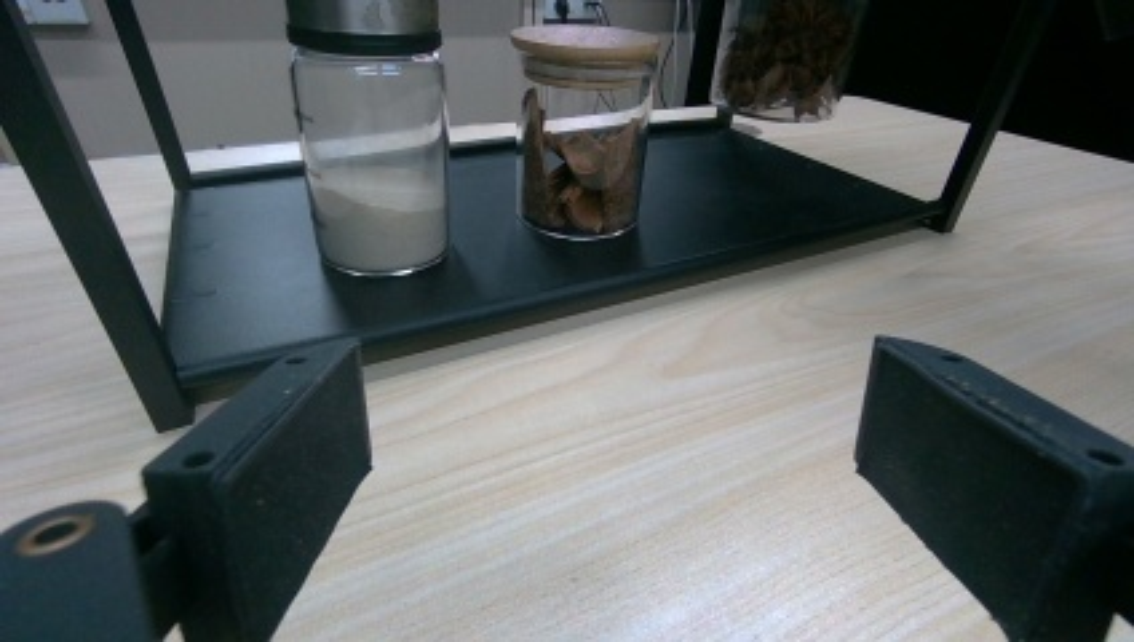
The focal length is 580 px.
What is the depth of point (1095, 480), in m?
0.060
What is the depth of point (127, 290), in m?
0.154
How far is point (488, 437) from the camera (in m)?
0.183
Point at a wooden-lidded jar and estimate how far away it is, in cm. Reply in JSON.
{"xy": [589, 62], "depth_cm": 24.1}
